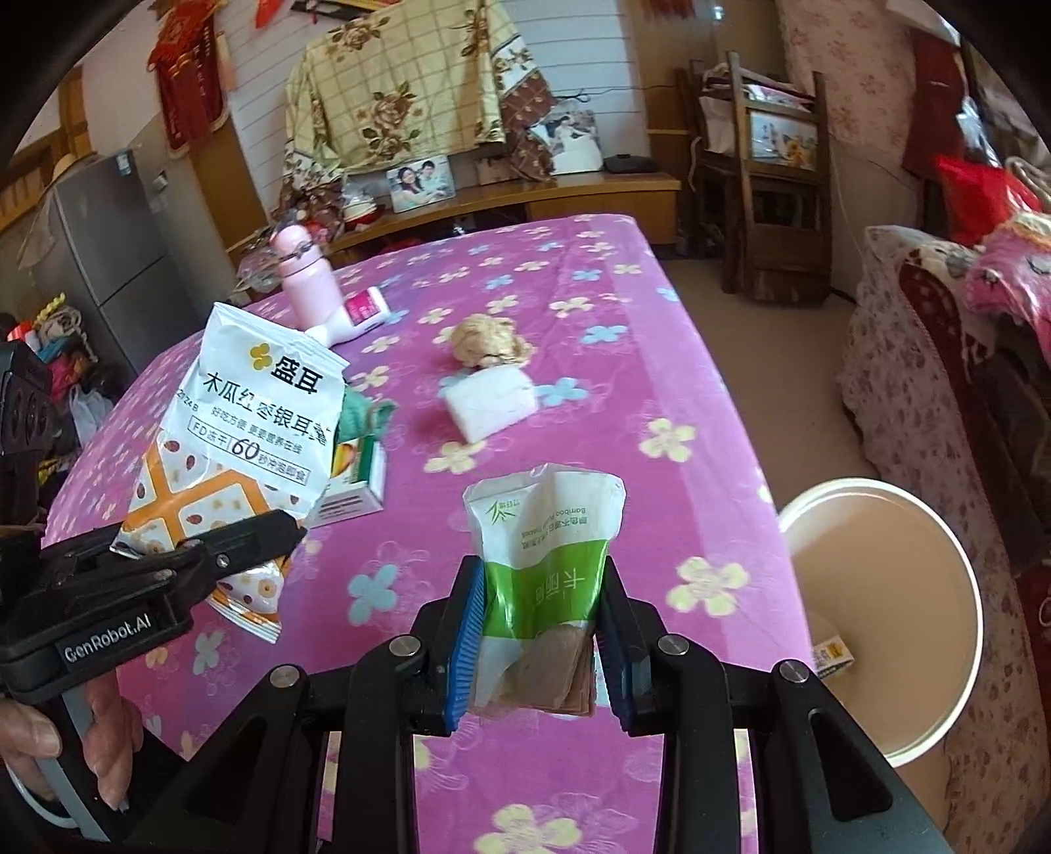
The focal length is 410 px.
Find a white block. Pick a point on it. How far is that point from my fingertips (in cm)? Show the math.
Where the fingertips would meet: pixel (532, 577), depth: about 12.9 cm
White block: pixel (494, 399), depth: about 27.4 cm
Forward = object depth - fingertip depth = 27.4 - 12.9 = 14.5 cm
Right of the fingertips: about -2.5 cm
Down from the fingertips: about -8.2 cm
Distance = sqrt(forward^2 + right^2 + down^2) = sqrt(14.5^2 + (-2.5)^2 + (-8.2)^2) = 16.8 cm
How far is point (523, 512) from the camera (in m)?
0.125
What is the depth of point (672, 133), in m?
1.140
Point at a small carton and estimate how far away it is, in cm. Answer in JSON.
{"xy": [352, 493], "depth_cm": 24.5}
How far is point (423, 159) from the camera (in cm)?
121.3
